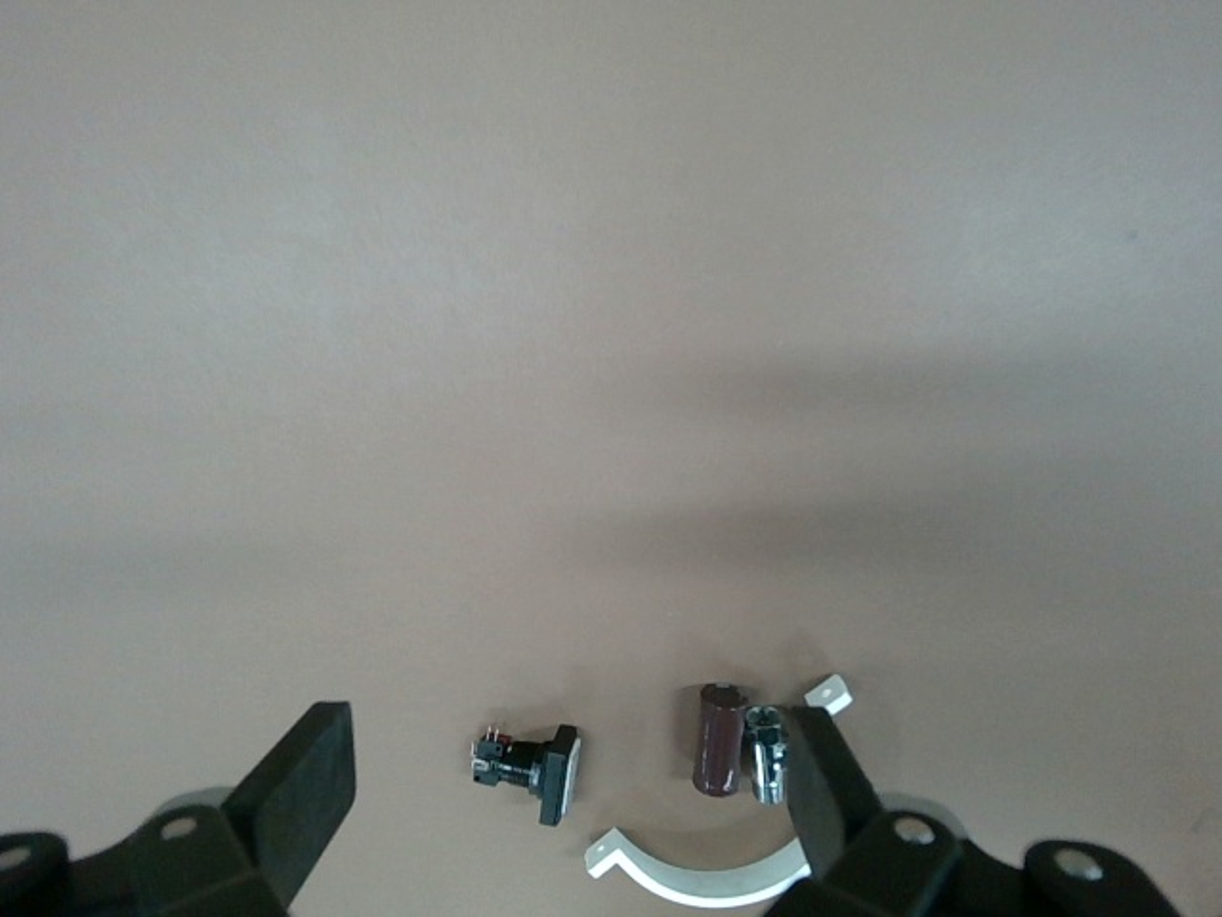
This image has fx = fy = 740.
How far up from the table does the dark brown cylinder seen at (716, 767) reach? approx. 2.8 cm
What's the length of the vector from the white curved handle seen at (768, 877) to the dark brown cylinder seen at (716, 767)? approx. 9.5 cm
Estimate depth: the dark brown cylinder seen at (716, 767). approx. 44.3 cm
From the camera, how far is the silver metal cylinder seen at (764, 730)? approx. 44.8 cm
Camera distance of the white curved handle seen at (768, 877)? approx. 47.1 cm
